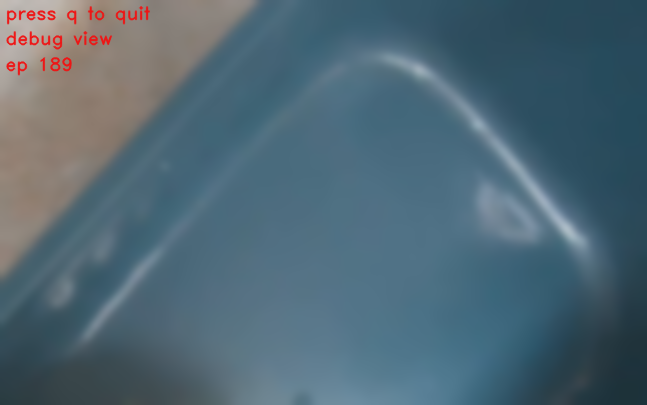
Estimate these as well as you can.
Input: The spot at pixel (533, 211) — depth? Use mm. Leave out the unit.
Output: 217
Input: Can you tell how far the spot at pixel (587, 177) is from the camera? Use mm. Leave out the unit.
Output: 214
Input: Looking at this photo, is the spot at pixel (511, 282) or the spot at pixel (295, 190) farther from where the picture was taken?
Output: spot at pixel (511, 282)
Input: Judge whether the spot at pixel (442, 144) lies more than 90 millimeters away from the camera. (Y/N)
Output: Y
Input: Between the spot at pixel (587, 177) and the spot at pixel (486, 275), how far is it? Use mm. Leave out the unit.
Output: 43
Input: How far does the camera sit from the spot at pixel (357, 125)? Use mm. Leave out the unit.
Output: 195
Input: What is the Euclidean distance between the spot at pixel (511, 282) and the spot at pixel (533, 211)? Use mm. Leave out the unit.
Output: 25
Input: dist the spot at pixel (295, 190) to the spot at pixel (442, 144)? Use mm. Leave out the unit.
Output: 55
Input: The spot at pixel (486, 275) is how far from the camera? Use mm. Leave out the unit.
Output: 205
